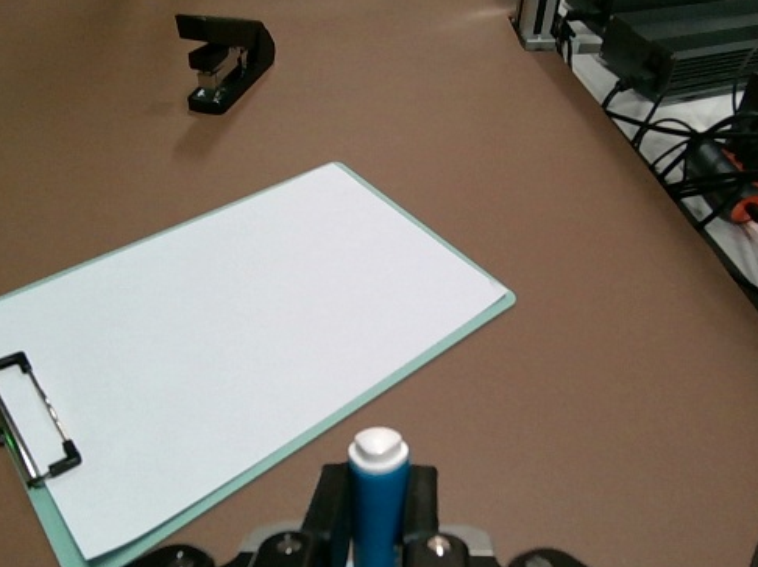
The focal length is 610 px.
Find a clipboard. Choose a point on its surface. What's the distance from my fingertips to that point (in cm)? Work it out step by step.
Where the fingertips would meet: pixel (382, 505), depth ~ 16.4 cm
Clipboard: pixel (223, 348), depth ~ 38.4 cm
Forward = object depth - fingertip depth = 38.4 - 16.4 = 22.0 cm
Right of the fingertips ~ -11.5 cm
Down from the fingertips ~ -2.0 cm
Distance = sqrt(forward**2 + right**2 + down**2) = sqrt(22.0**2 + (-11.5)**2 + (-2.0)**2) = 24.9 cm
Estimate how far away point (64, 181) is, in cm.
50.3
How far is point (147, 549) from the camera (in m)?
0.295
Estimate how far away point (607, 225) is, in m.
0.502
